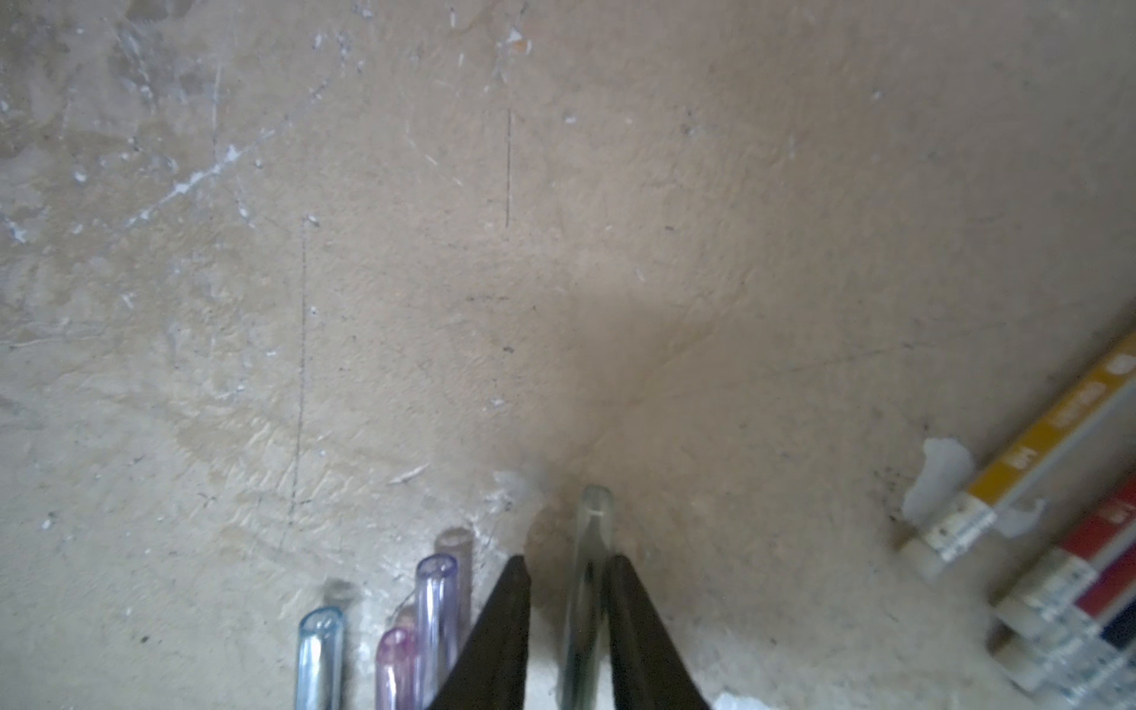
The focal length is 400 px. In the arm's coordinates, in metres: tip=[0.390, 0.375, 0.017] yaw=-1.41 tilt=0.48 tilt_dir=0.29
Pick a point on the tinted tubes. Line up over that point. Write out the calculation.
Tinted tubes: pixel (436, 609)
Going straight down, the gripper lands at: (568, 577)
Error right in the image ≈ -0.032 m
Error up in the image ≈ -0.008 m
Image right, in the arm's axes = (cos(yaw), sin(yaw)) = (cos(-1.41), sin(-1.41)) = (0.160, -0.987)
Image up, in the arm's axes = (-sin(yaw), cos(yaw)) = (0.987, 0.160)
Move = error right * image right + error up * image up = -0.032 * (0.160, -0.987) + (-0.008) * (0.987, 0.160) = (-0.013, 0.030) m
Goal = tip + move = (0.390, 0.375) + (-0.013, 0.030) = (0.377, 0.405) m
Distance to move = sqrt((-0.013)^2 + 0.030^2) = 0.033 m
Lined up to begin with (within 0.02 m)? 0.033 >= 0.02, so no
